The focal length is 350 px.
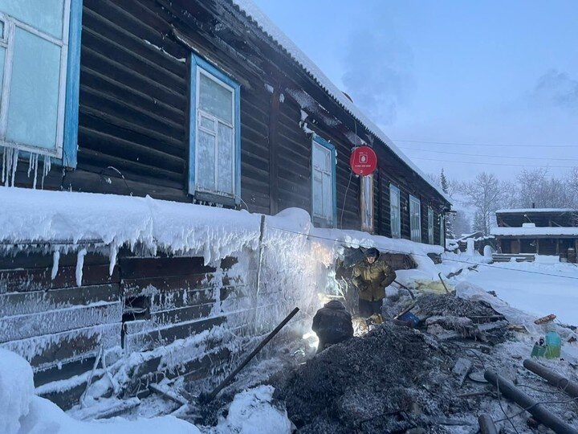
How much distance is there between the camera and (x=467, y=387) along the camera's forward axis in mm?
4113

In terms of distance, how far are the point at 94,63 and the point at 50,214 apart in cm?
165

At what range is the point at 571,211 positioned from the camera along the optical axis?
31984 mm

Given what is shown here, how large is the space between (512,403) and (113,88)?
5236 millimetres

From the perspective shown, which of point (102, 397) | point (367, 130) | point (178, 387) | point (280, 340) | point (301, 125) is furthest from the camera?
point (367, 130)

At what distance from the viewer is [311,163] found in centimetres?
718

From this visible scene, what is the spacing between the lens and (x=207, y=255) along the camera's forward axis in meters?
3.82

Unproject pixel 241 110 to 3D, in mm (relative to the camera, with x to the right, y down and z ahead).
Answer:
(-702, -1563, 5188)

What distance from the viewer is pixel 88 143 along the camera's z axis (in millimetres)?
3164

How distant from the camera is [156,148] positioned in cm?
385

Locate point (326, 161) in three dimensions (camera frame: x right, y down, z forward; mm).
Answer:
(848, -1250, 8023)

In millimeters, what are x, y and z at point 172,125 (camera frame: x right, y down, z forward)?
(-1332, -1047, 4055)

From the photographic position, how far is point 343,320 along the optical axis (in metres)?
5.06

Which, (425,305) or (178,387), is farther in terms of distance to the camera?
(425,305)

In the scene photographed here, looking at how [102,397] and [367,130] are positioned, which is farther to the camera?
[367,130]

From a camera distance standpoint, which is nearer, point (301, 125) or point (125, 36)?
point (125, 36)

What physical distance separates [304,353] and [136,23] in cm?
471

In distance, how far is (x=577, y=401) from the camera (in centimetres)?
380

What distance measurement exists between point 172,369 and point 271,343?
1838 mm

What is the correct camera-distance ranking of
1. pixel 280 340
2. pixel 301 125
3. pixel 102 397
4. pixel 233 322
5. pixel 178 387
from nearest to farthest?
pixel 102 397
pixel 178 387
pixel 233 322
pixel 280 340
pixel 301 125

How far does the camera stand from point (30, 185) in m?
2.70

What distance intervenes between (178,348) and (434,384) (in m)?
2.85

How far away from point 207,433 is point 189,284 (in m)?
1.45
